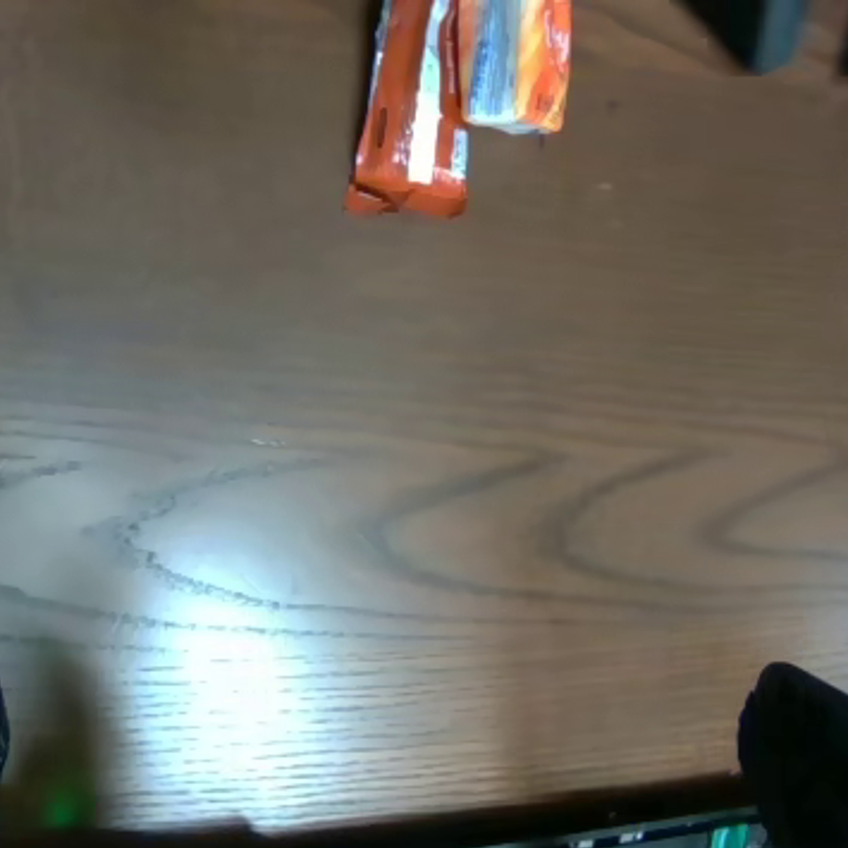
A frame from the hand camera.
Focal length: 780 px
gripper advance to level with the orange packet at (502, 94): 24.7 cm
wrist frame vert delta from the gripper's centerline to the orange packet at (502, 94): Up by 5.8 cm
